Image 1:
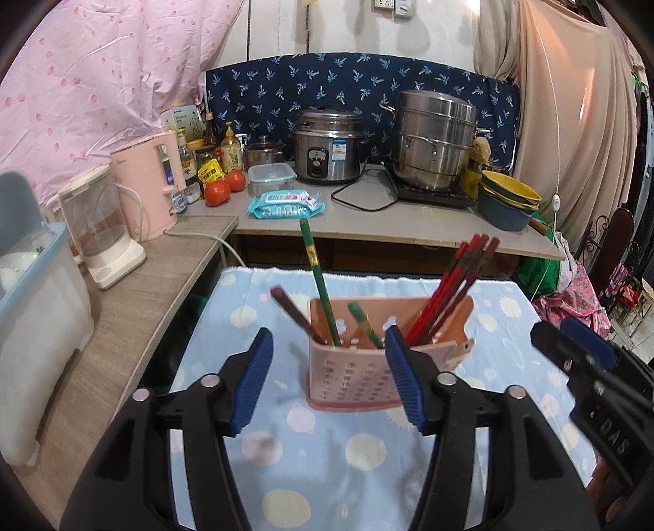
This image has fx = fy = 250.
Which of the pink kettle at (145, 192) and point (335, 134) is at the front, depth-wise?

The pink kettle at (145, 192)

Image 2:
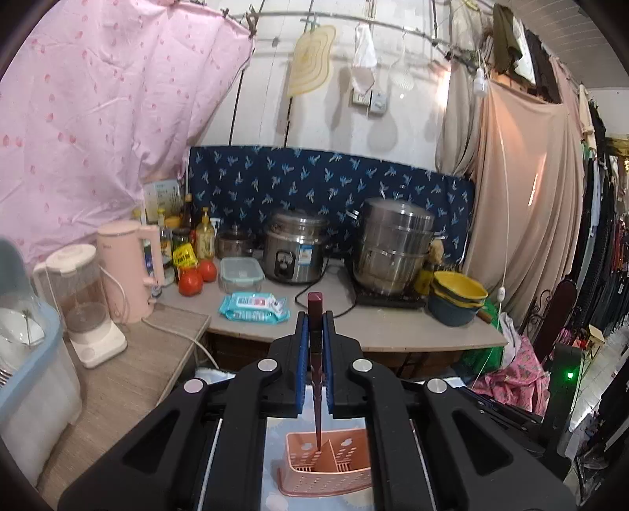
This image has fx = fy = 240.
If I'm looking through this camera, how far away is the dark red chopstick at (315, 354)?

Around 11.9 centimetres

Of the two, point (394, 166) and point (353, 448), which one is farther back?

Point (394, 166)

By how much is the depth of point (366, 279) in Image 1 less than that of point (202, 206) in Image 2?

61.3 centimetres

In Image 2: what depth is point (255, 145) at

Around 100.1 centimetres

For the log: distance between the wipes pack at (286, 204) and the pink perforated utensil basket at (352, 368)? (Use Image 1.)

Around 50.6 centimetres

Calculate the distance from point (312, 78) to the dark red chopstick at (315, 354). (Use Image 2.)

Around 101.8 centimetres

